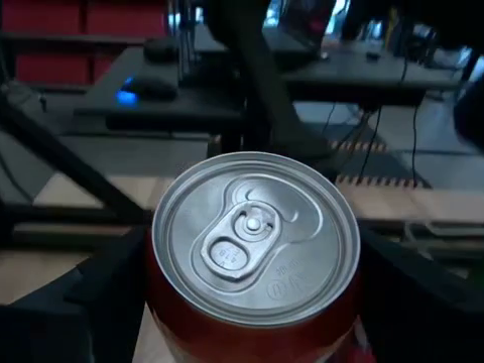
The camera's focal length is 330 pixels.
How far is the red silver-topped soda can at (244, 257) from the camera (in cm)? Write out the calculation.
Actual size ≈ 5.2 cm
Opposite edges: (147, 257), (358, 257)
Size in the image = 358 - 147 = 211 px
Distance from the camera = focal length * actual size / size in the image = 330 * 5.2 / 211 = 8.1 cm
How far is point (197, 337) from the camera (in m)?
0.08
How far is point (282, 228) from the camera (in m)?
0.08
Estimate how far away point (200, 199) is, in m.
0.09
